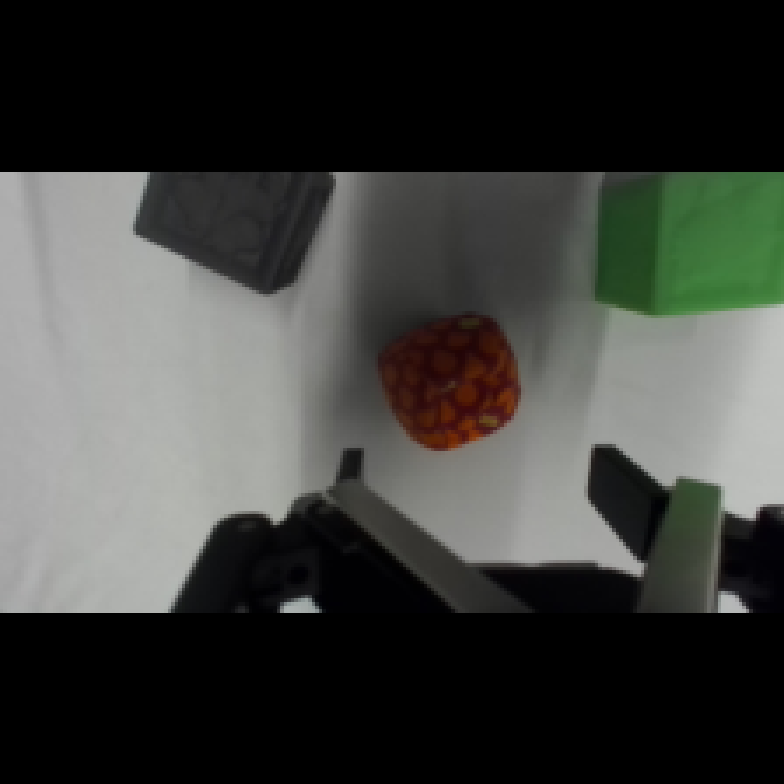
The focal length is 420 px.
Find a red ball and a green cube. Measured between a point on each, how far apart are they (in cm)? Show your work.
Red ball: at (453, 383), depth: about 18.8 cm
Green cube: at (691, 236), depth: about 17.0 cm
Difference across the image: about 11.0 cm
Depth difference = 18.8 - 17.0 = 1.8 cm
Total distance = sqrt(difference across the image^2 + depth difference^2) = sqrt(11.0^2 + 1.8^2) = 11.1 cm
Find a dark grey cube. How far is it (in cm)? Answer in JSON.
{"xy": [236, 218], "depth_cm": 16.2}
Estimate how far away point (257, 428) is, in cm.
24.2
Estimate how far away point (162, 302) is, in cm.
22.0
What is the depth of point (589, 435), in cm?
24.8
